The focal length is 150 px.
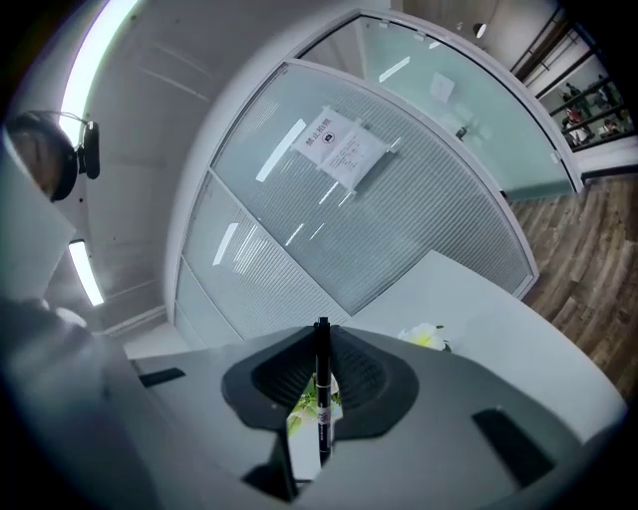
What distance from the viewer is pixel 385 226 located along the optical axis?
0.75 metres

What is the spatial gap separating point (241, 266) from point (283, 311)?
0.48 metres

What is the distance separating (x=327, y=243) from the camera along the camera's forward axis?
860 millimetres

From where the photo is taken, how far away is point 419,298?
1.565ft

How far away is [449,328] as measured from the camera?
10.89 inches

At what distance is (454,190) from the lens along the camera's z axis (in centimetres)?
59.9

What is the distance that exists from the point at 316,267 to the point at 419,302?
1.927 feet

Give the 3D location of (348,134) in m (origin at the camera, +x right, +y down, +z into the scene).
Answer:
(0.142, -0.638, 0.687)

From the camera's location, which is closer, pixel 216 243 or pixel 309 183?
pixel 309 183

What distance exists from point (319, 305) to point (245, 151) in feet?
3.96

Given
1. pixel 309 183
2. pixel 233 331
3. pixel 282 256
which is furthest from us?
pixel 233 331

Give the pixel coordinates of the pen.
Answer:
[323, 398]

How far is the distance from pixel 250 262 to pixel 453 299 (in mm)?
1153

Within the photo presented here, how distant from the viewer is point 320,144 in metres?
0.74

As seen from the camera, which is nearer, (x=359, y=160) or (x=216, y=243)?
(x=359, y=160)

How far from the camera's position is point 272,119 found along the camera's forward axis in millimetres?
805

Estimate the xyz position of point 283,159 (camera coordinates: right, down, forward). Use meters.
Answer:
(-0.240, -0.583, 0.841)

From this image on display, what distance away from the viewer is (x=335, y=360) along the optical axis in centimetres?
9.7
